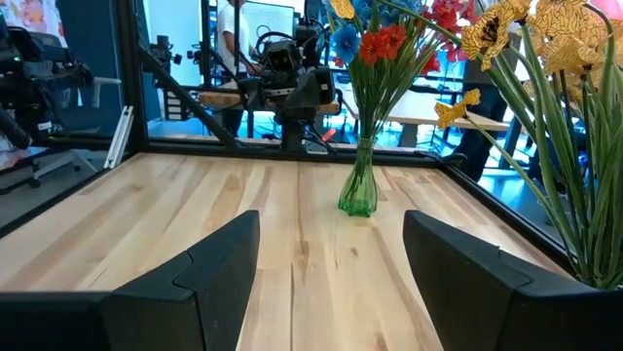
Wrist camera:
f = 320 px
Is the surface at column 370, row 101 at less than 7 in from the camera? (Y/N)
N
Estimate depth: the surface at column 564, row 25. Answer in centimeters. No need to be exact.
~15 cm
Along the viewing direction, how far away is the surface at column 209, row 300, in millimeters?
~63 mm
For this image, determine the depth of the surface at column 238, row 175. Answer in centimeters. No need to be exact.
~65 cm
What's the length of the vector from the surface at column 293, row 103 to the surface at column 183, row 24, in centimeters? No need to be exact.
~223 cm
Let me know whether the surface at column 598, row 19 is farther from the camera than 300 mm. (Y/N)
N
